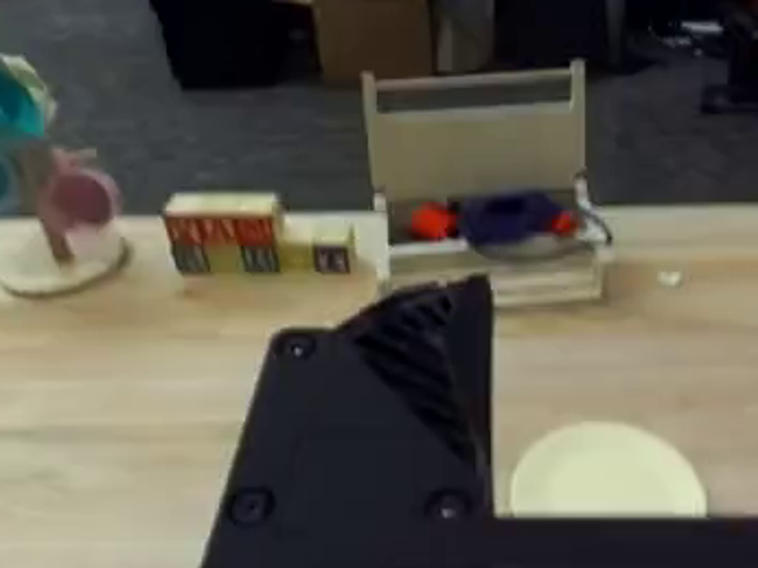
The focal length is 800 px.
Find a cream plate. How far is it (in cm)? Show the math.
Pixel: (607, 472)
Opposite edges: (513, 469), (695, 469)
Size in the image = 695 - 513 = 182 px
Real size ≈ 11.2 cm
Depth = focal length × real size / size in the image = 800 × 11.2 / 182 = 49.2 cm
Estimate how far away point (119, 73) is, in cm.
348.5
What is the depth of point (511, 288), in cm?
63.5
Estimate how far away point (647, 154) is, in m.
2.732
